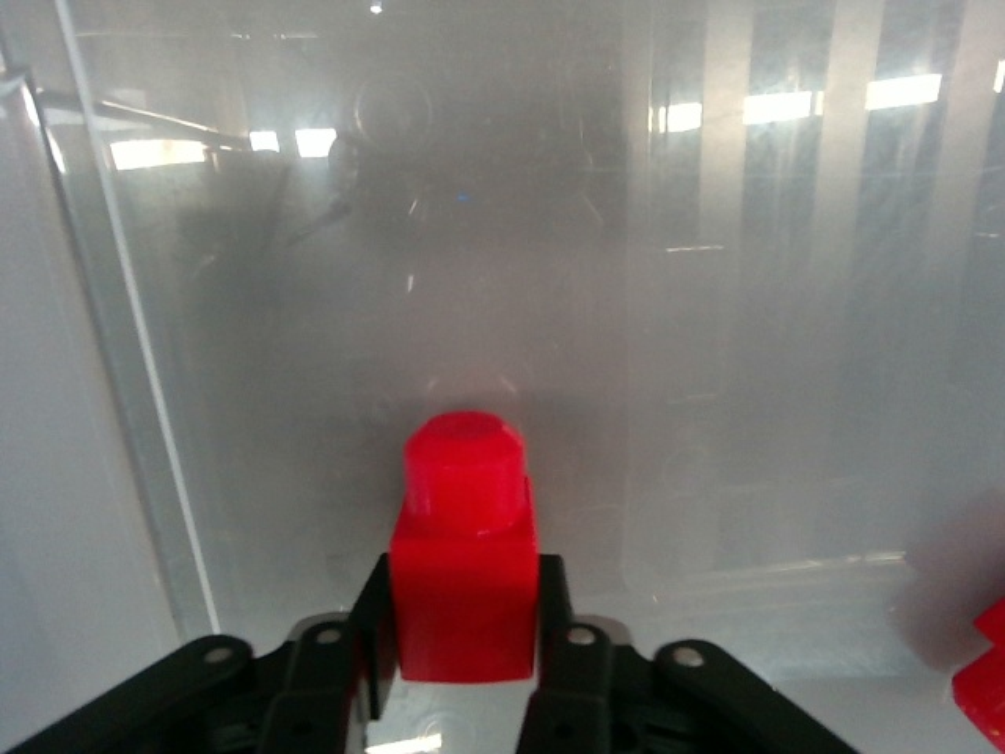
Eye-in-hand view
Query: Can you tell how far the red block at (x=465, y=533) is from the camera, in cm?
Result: Approximately 12.9 cm.
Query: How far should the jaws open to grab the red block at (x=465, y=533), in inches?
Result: Approximately 1.2 in.
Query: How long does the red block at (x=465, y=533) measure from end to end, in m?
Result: Approximately 0.060 m.
